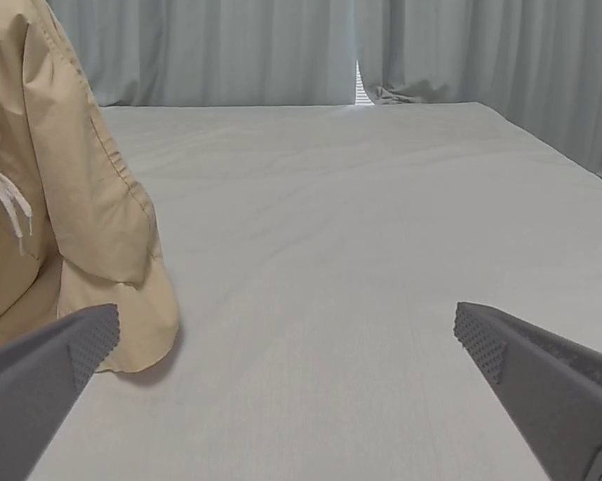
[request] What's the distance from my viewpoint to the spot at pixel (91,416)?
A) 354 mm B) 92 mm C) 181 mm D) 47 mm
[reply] A) 354 mm
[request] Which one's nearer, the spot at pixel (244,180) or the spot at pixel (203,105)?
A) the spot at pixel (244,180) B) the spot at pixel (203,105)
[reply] A) the spot at pixel (244,180)
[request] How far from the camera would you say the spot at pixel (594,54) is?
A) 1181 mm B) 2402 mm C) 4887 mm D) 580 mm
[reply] A) 1181 mm
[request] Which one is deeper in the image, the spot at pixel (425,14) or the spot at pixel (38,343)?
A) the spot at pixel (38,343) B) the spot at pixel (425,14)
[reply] B) the spot at pixel (425,14)
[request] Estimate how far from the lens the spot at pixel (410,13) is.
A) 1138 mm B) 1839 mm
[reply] A) 1138 mm
